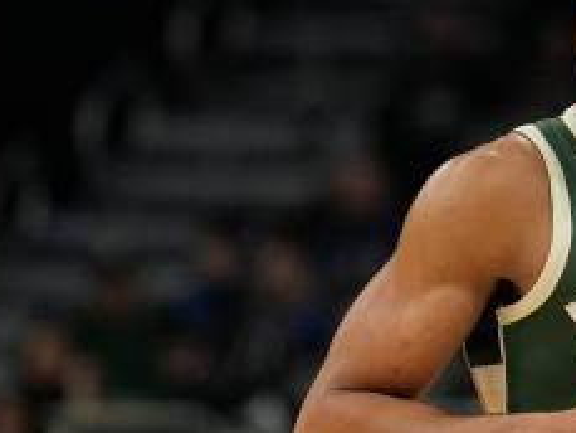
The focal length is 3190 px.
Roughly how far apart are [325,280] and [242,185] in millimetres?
3080

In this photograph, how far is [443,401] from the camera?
1389cm

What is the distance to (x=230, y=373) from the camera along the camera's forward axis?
47.8 feet

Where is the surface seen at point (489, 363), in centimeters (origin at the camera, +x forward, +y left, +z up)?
(618, -39, -29)

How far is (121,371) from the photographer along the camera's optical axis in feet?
49.2

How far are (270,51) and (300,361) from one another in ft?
16.4

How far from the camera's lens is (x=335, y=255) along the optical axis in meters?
15.6

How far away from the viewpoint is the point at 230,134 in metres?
18.8

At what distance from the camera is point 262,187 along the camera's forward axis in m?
18.3

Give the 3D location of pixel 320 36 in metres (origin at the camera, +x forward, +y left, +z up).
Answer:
(19.42, -0.20, 1.09)

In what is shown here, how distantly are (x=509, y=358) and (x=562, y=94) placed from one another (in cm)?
1009

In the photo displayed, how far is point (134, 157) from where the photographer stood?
62.2 feet

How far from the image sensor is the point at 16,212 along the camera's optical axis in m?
18.6

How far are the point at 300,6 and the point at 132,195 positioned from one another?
6.32 feet

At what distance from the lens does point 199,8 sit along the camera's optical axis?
19.4 m

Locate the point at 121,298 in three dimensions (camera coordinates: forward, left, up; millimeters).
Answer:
(15190, 787, -388)

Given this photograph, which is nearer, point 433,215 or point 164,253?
point 433,215

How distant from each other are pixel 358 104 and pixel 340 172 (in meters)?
2.66

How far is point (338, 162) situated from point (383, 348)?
11.4 m
